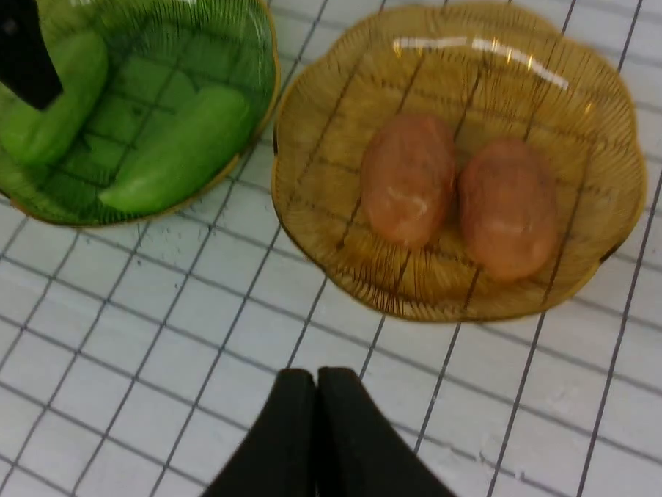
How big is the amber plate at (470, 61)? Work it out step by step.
Real span ≈ 25.0 cm
Edge pixels: (275, 161), (644, 161)
Span in the image = 644 - 275 = 369 px
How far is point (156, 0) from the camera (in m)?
0.58
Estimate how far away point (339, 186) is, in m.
0.51
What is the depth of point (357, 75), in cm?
52.9
